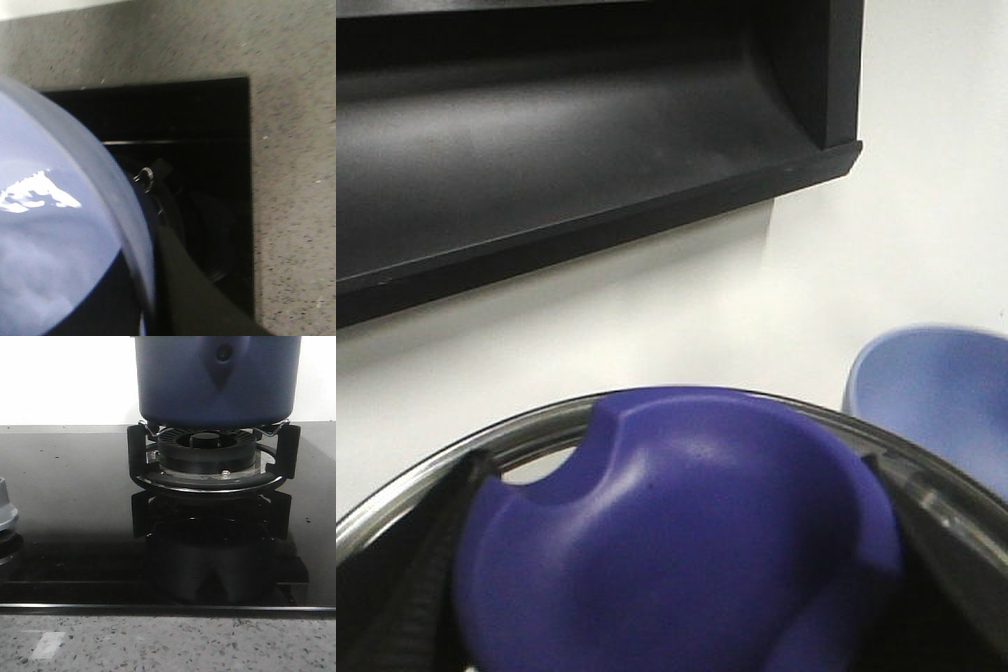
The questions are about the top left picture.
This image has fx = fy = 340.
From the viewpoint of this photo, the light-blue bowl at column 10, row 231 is 13.9 cm away.
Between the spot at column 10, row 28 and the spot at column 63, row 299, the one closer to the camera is the spot at column 63, row 299.
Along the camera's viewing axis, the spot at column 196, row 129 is 34.6 cm out.
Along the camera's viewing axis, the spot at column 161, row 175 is 31.6 cm out.
